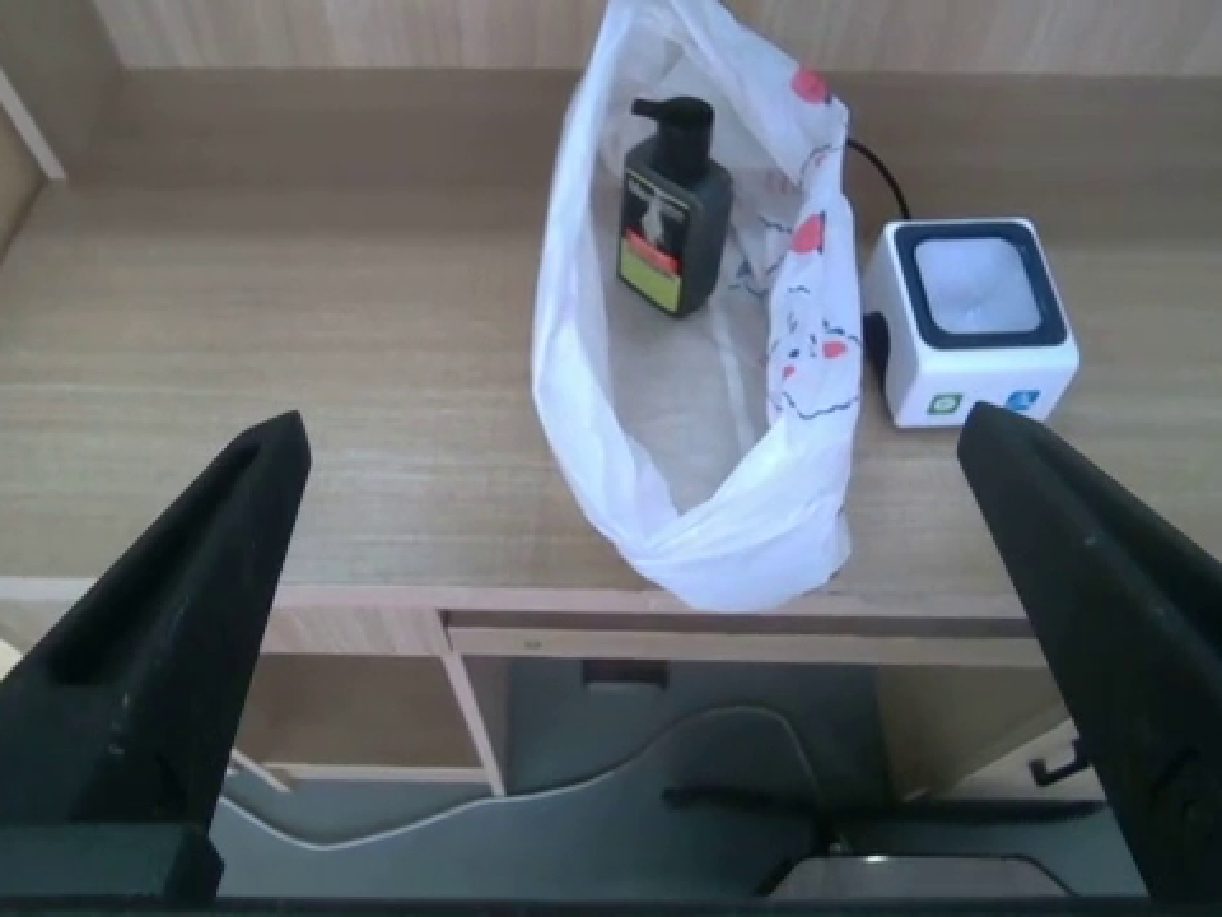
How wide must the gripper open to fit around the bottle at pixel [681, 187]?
I'd say 62 mm.

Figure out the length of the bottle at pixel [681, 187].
around 127 mm

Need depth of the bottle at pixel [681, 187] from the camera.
Somewhere near 460 mm.

